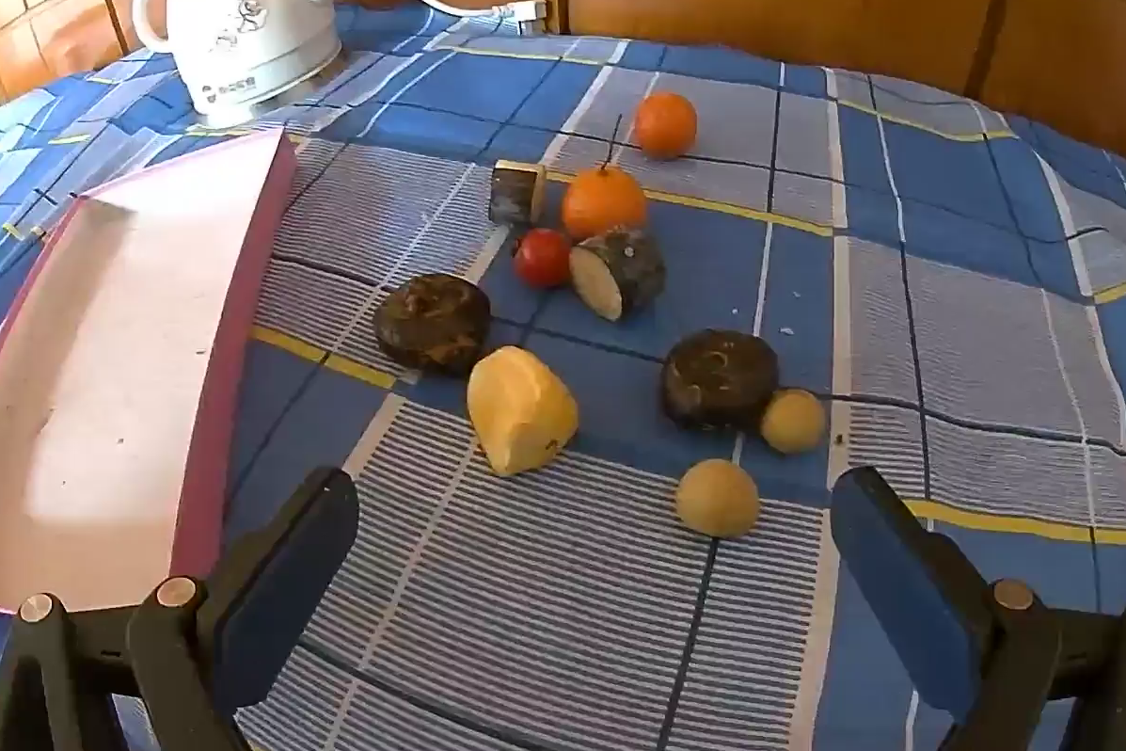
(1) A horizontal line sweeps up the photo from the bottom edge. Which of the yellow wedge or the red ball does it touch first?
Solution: the yellow wedge
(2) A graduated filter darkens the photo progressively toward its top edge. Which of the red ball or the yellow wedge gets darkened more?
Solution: the red ball
